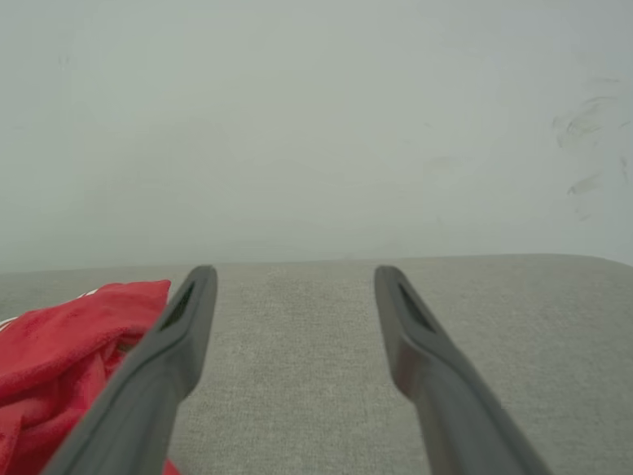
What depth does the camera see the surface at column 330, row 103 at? Approx. 572 millimetres
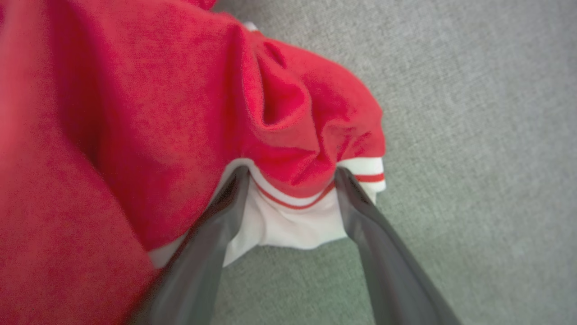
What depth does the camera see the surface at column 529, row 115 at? Approx. 95 millimetres
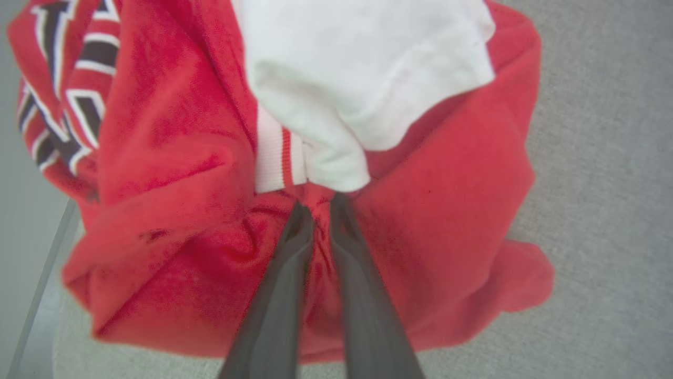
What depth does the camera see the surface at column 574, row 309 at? Approx. 117 millimetres
